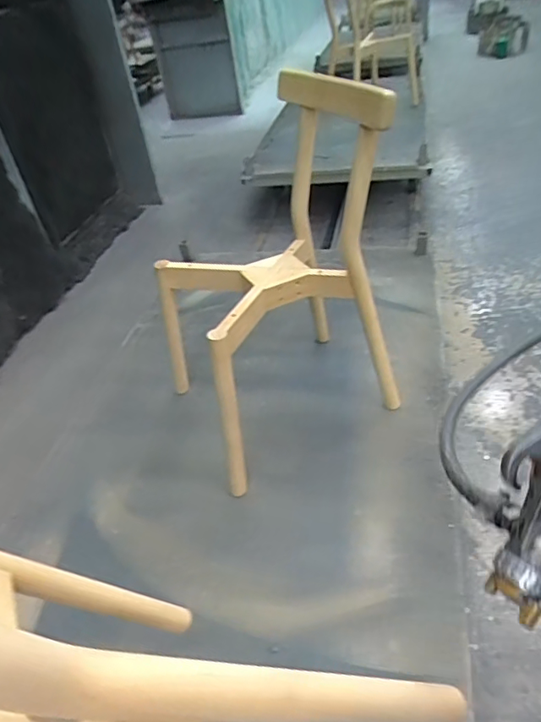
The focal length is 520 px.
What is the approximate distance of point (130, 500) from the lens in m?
1.263

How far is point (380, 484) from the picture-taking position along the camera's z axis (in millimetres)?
1246

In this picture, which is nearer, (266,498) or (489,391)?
(266,498)

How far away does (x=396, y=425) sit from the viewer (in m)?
1.397

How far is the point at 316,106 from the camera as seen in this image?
118.8 cm

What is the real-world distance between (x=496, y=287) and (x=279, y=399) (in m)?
1.754

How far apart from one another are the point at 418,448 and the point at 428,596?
1.253 feet

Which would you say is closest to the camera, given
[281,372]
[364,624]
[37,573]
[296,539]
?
[37,573]

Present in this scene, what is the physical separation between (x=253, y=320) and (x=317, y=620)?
0.603 meters

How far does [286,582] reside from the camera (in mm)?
1066

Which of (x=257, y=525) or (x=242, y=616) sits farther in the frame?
(x=257, y=525)

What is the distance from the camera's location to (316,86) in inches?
43.45

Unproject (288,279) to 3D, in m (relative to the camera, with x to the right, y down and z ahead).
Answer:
(0.042, -0.187, 1.201)

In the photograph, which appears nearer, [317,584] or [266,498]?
[317,584]

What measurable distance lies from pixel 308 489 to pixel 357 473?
0.422 ft

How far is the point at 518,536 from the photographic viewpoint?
247 mm

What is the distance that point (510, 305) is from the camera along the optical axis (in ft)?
8.508

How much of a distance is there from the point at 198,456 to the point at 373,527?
1.498ft

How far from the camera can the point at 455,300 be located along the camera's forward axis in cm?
266.8

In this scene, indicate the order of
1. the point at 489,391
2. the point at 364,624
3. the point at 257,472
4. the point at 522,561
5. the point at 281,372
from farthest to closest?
the point at 489,391 > the point at 281,372 > the point at 257,472 > the point at 364,624 > the point at 522,561

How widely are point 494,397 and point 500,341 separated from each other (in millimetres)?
454

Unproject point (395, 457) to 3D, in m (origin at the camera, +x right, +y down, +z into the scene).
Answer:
(0.309, 0.240, 1.299)

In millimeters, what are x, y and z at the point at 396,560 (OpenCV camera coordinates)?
(265, 417, 1097)
